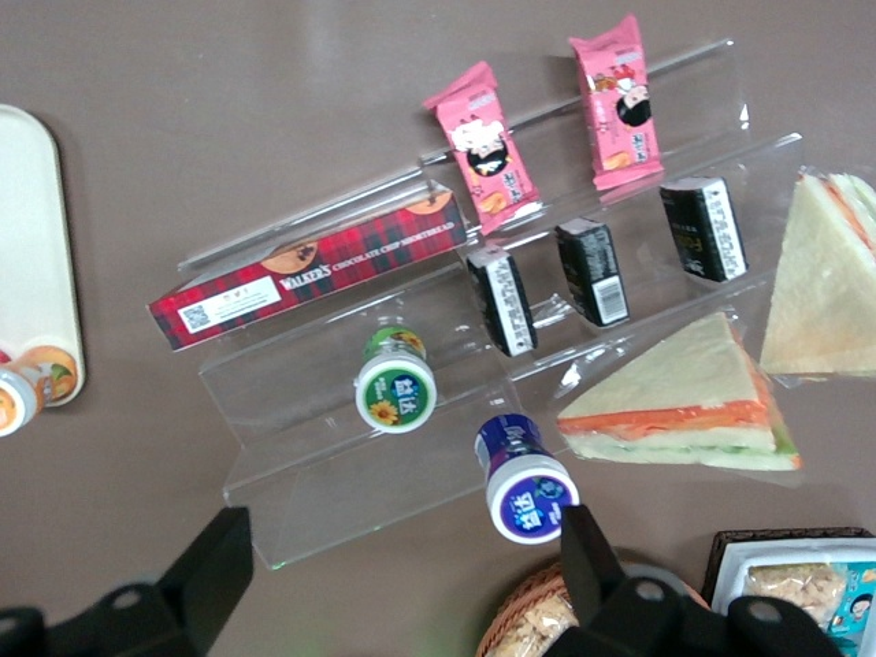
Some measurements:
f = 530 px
- What do the fingertips have to move, sideways, up/down and forward/back, to reach the sandwich at pixel (823, 308)? Spell it out.
- twenty-six centimetres right; four centimetres up; nineteen centimetres forward
- How far must the jaws travel forward to reach the level of the pink snack bar at pixel (467, 108)? Spell it out.
- twenty-eight centimetres
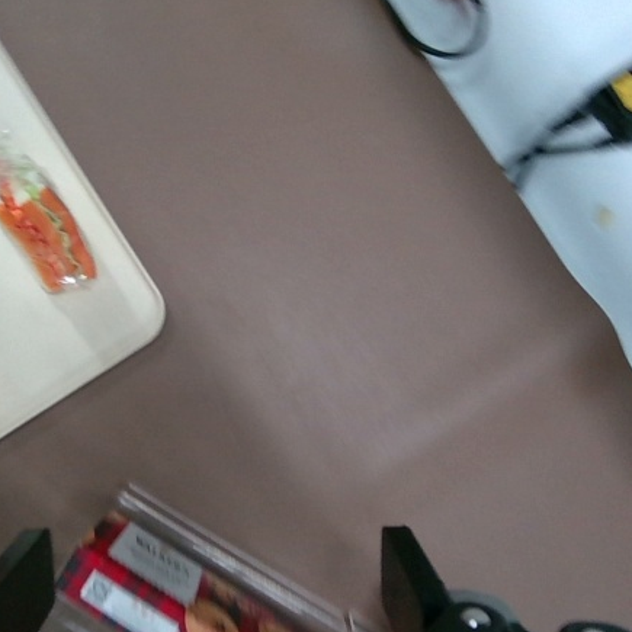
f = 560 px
- What do the fingertips have to move, sideways, up/down and forward/back, to reach the tray at pixel (16, 346)? Spell it out.
- twenty-one centimetres left; zero centimetres up; thirty-five centimetres forward
